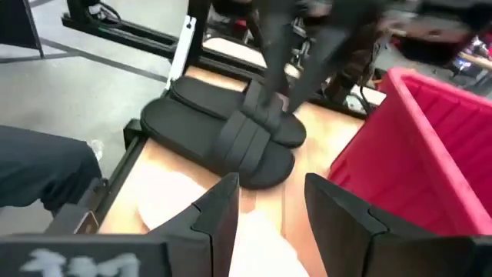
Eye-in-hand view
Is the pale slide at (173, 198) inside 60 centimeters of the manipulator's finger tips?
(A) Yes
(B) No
A

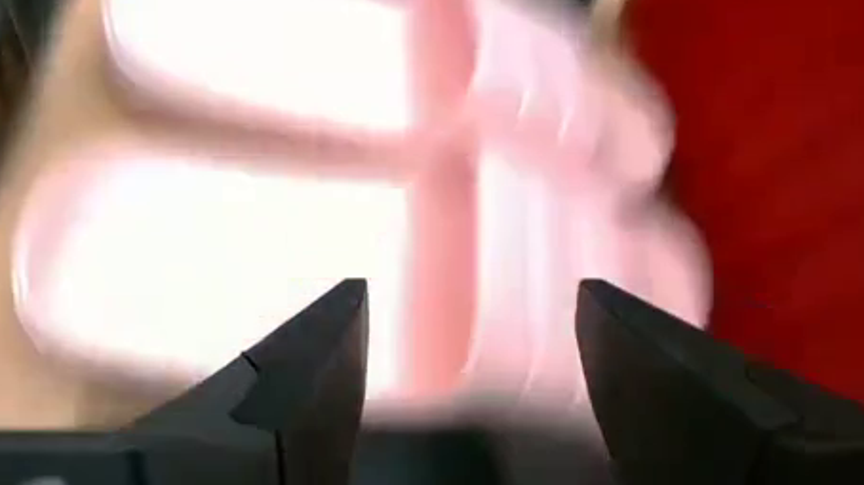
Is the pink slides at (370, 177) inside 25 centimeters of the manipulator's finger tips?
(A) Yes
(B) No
A

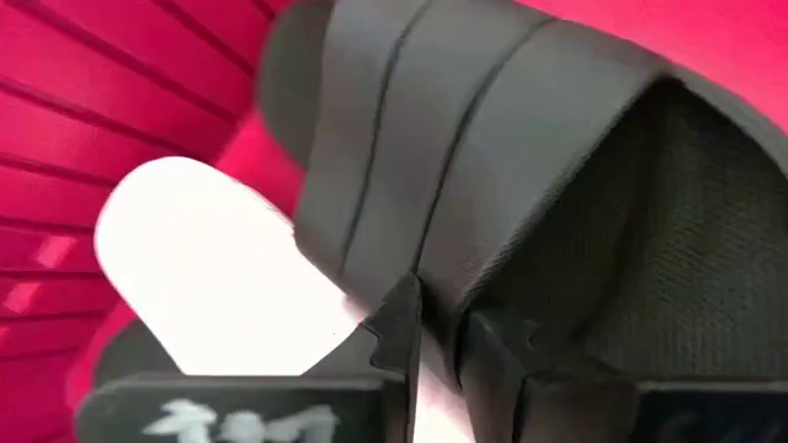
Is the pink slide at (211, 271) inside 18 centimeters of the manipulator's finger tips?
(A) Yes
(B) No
A

